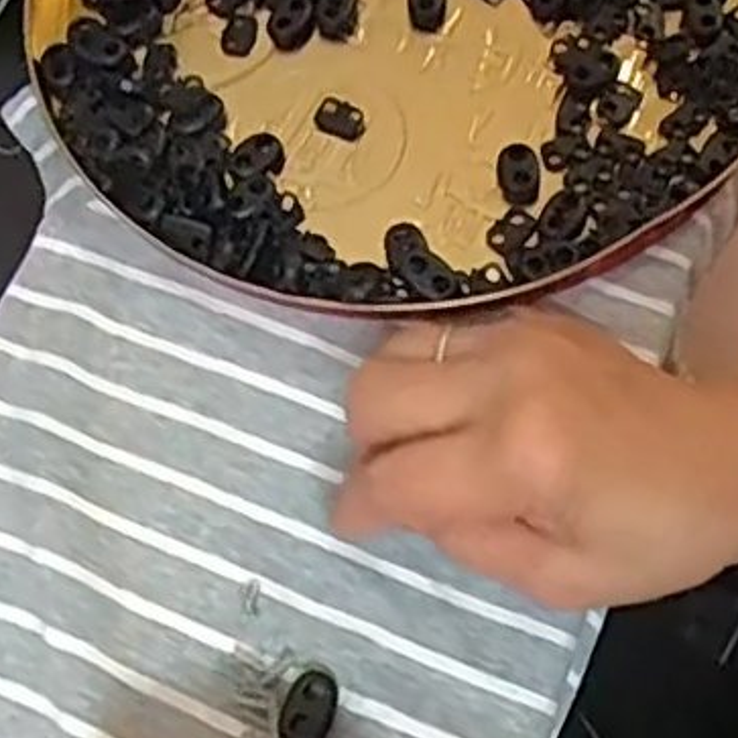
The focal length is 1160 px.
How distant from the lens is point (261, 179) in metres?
0.412

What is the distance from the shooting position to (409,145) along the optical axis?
1.373 ft

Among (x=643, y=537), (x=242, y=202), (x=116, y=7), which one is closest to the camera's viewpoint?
(x=643, y=537)

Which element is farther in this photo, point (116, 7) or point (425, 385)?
point (116, 7)

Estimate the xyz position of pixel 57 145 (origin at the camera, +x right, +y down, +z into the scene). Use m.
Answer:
(-0.114, -0.082, 0.426)

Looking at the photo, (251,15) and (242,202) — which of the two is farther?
(251,15)

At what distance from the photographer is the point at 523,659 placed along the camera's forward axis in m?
0.347

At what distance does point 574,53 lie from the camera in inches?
16.88

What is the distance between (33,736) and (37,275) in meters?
0.156

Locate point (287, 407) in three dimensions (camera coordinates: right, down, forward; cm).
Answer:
(-2.7, 1.3, 38.6)

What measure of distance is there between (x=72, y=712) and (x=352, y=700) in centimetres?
8.1

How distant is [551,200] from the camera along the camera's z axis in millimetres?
403

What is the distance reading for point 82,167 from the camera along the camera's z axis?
1.364 ft

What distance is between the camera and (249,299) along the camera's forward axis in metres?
0.404

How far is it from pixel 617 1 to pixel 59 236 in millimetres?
228

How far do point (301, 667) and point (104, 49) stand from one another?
0.788ft

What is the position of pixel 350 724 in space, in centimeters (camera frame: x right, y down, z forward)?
(-0.5, 10.3, 34.4)

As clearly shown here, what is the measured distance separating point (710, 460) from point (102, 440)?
19.6 centimetres

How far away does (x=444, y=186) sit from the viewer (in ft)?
1.343

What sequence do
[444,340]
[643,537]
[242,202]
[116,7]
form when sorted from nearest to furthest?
[643,537]
[444,340]
[242,202]
[116,7]

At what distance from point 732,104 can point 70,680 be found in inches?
11.67

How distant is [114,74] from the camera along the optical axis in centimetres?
43.6

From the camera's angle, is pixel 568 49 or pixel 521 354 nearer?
pixel 521 354
